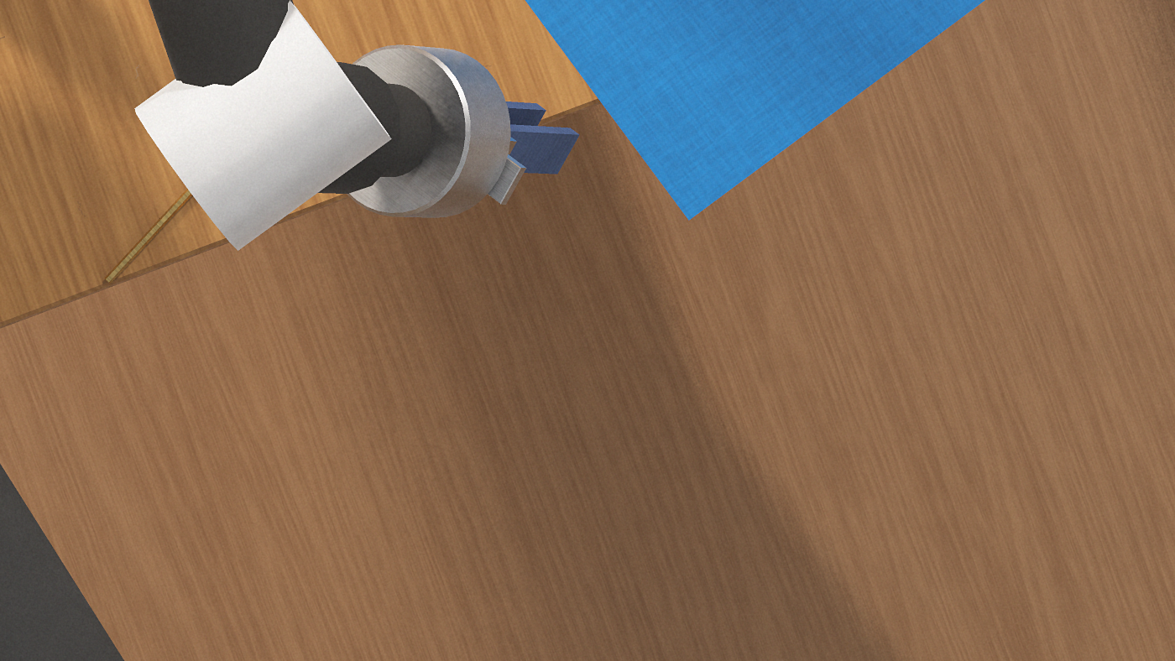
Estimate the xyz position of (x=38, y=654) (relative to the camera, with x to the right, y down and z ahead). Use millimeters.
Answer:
(-225, 133, 2040)

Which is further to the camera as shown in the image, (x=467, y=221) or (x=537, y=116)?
(x=467, y=221)

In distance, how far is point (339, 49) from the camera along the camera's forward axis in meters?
2.61

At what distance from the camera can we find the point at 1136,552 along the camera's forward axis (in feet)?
10.97

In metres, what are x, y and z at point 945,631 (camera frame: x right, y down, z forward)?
(0.240, 0.202, 3.343)

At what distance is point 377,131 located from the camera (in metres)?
2.24

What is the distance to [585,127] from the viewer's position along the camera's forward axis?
334.2cm

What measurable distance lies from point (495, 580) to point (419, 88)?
102.9 centimetres

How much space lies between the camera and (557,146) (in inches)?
97.12

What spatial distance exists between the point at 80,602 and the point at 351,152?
0.926 ft

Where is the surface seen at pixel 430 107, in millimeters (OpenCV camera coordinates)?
(-74, -105, 2351)

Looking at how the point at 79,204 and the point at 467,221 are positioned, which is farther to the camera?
the point at 467,221

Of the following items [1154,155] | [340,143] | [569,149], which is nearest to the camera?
[340,143]

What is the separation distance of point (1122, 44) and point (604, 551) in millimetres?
486

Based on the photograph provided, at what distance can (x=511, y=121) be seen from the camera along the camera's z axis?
246.6 centimetres

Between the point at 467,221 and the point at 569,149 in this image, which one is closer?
the point at 569,149

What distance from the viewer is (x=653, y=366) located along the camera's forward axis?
334.3 cm

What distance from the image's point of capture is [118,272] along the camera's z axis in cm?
260.4

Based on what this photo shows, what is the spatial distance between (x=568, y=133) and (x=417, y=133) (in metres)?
0.15

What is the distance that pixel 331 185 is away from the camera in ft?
7.51

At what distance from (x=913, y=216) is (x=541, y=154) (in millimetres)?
915

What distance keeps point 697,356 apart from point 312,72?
1145 mm

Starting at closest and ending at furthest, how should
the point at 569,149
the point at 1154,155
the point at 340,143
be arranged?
the point at 340,143
the point at 569,149
the point at 1154,155
